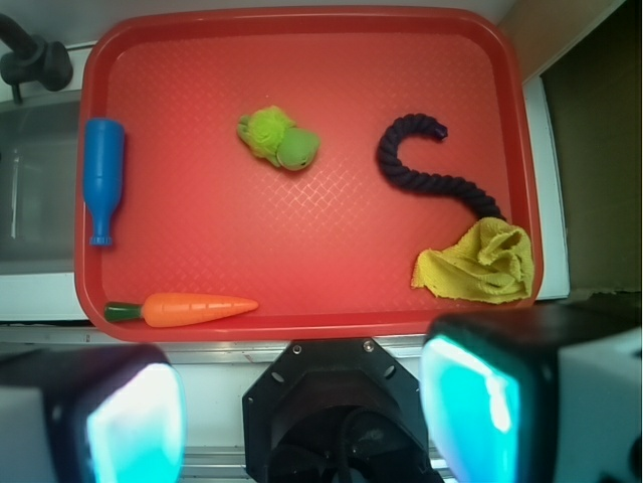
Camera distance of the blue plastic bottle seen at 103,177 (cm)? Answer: 28.1
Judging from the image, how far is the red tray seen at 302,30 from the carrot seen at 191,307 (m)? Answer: 0.280
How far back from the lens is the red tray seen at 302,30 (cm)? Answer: 31.5
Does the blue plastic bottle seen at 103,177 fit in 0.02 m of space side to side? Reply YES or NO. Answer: NO
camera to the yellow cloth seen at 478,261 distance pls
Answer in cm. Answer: 28.2
